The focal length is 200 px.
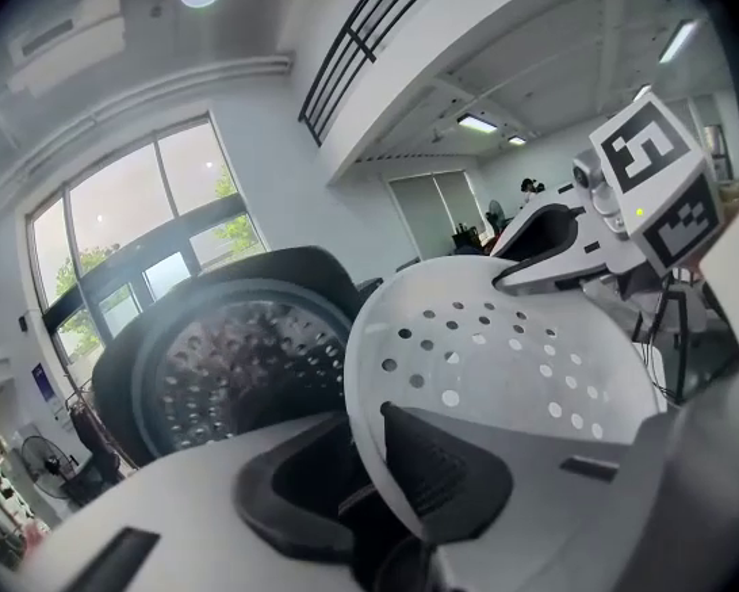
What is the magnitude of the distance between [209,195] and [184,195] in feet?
1.14

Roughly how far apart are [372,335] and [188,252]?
122.03 inches

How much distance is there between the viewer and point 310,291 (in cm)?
17.6

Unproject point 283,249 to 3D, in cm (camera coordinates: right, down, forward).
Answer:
(-7.0, -3.8, 15.7)

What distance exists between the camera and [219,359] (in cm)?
14.3

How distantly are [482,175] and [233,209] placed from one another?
20.361ft

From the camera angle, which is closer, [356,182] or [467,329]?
[467,329]

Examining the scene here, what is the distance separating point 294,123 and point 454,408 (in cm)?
386.2

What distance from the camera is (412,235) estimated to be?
11.704ft

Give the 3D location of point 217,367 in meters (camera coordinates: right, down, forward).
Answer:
(-0.129, 0.060, 0.142)

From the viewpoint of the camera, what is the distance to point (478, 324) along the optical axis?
6.09 inches

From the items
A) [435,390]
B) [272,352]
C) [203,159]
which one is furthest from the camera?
[203,159]

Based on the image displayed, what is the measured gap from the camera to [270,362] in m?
0.17

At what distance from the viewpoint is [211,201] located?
7.325 feet

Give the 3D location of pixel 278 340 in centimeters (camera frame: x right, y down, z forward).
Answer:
(-8.2, 4.0, 17.1)

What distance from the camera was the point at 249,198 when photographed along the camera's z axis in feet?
7.56

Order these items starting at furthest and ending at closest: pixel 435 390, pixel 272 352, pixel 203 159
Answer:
pixel 203 159, pixel 272 352, pixel 435 390

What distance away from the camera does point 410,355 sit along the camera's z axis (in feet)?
0.46

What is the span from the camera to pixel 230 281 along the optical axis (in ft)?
0.46

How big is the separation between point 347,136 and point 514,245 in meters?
2.62

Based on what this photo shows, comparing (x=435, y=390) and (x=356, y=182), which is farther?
(x=356, y=182)

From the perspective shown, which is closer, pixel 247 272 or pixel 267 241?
pixel 247 272

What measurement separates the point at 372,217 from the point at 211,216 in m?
2.36
